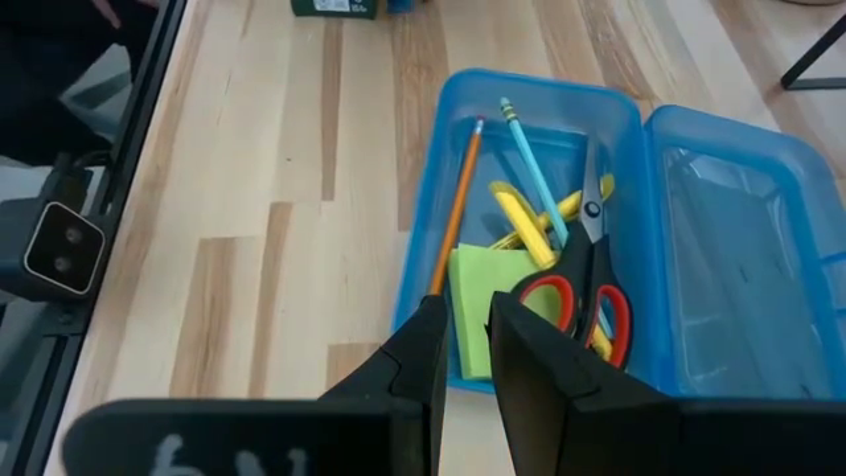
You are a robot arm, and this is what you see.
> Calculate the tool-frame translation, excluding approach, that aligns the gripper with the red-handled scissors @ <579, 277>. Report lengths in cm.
Right by 7.9 centimeters and down by 5.3 centimeters
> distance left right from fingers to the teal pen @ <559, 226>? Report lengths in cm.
Right by 7.4 centimeters
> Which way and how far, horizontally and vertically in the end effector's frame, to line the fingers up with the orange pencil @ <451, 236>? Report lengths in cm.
Right by 0.5 centimeters and down by 4.2 centimeters
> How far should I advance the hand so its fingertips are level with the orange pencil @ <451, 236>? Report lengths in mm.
Approximately 174 millimeters
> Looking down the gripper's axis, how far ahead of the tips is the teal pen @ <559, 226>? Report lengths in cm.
Approximately 16.5 centimeters
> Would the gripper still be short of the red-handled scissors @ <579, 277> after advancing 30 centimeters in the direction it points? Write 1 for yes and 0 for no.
0
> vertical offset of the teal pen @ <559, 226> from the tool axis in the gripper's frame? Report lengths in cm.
Down by 3.2 centimeters
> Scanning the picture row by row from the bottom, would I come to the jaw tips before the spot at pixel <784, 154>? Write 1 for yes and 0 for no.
1
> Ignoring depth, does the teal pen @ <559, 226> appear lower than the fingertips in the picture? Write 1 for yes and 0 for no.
0
